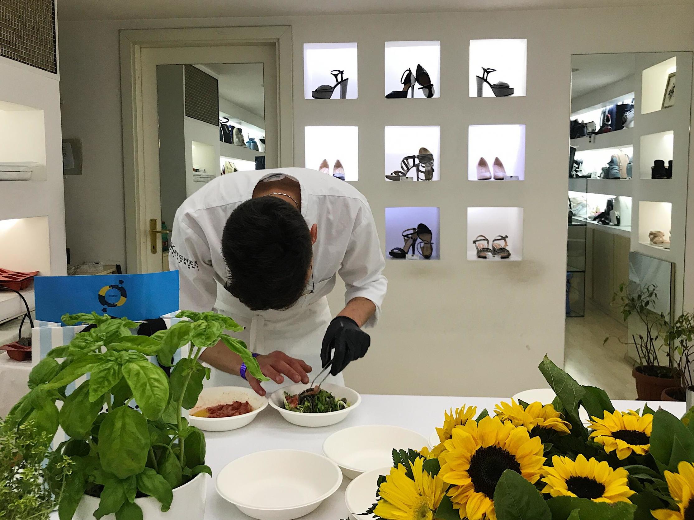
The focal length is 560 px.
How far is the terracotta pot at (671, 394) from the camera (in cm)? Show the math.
Opposite edges: (660, 394), (686, 394)
Actual size across the view ≈ 13.0 cm
Size in pixels = 686 - 660 = 26 px
Depth = focal length × actual size / size in pixels = 560 × 13.0 / 26 = 280.0 cm
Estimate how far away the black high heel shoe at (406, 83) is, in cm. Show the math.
Opposite edges: (410, 69), (387, 98)
Actual size across the view ≈ 21.3 cm
Size in pixels = √((410 - 387)² + (98 - 69)²) = 37 px
Depth = focal length × actual size / size in pixels = 560 × 21.3 / 37 = 322.4 cm
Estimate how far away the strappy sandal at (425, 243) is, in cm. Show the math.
Opposite edges: (423, 223), (426, 259)
Actual size across the view ≈ 21.2 cm
Size in pixels = √((426 - 423)² + (259 - 223)²) = 36 px
Depth = focal length × actual size / size in pixels = 560 × 21.2 / 36 = 329.8 cm
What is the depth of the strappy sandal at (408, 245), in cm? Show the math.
Opposite edges: (416, 228), (395, 258)
Actual size across the view ≈ 21.8 cm
Size in pixels = √((416 - 395)² + (258 - 228)²) = 37 px
Depth = focal length × actual size / size in pixels = 560 × 21.8 / 37 = 329.9 cm
